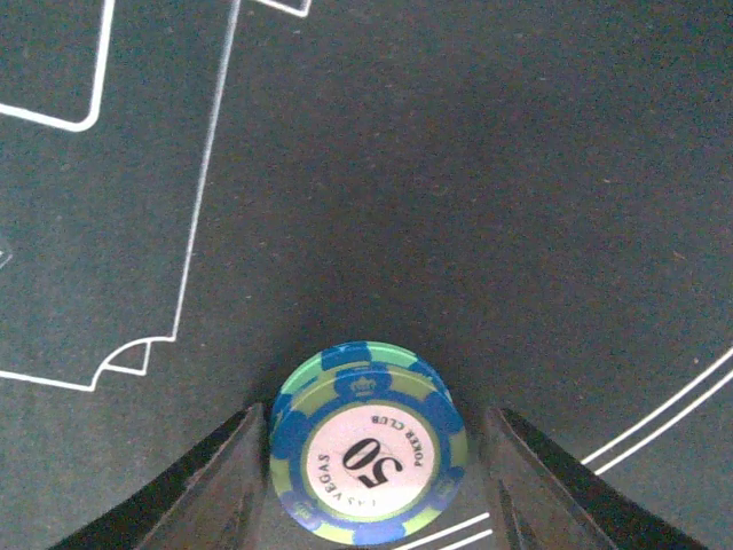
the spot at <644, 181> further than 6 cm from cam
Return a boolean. True
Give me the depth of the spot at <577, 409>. ~10.3 cm
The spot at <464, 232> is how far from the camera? ~9.0 cm
